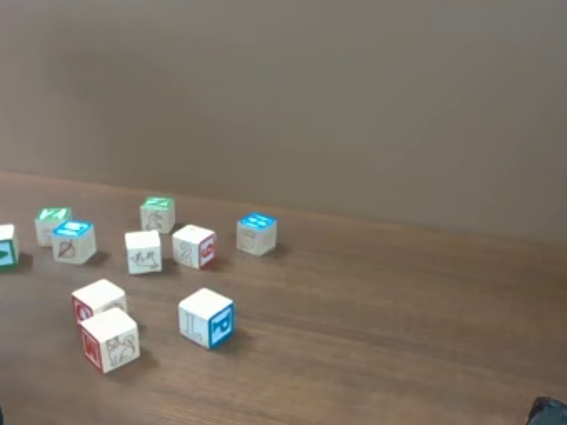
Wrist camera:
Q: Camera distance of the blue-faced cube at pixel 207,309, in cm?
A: Looks like 39.9 cm.
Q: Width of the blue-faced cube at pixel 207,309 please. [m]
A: roughly 0.044 m
